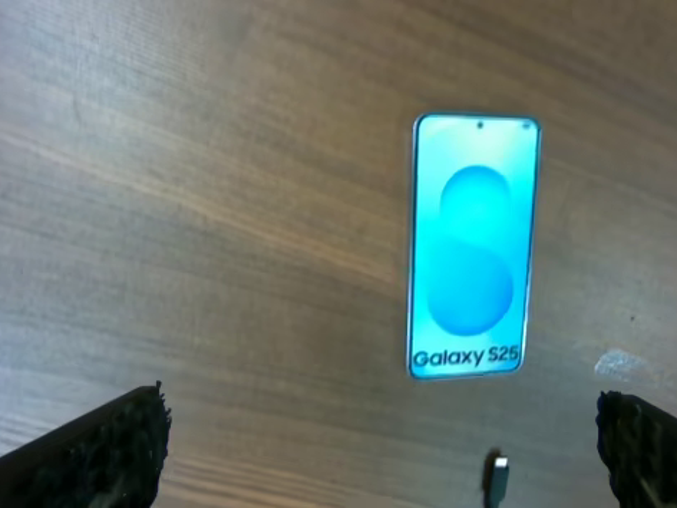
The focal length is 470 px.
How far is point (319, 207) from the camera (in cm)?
23.9
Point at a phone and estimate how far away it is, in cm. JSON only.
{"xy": [475, 149], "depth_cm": 24.4}
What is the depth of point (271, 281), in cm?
24.1
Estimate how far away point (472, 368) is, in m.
0.268
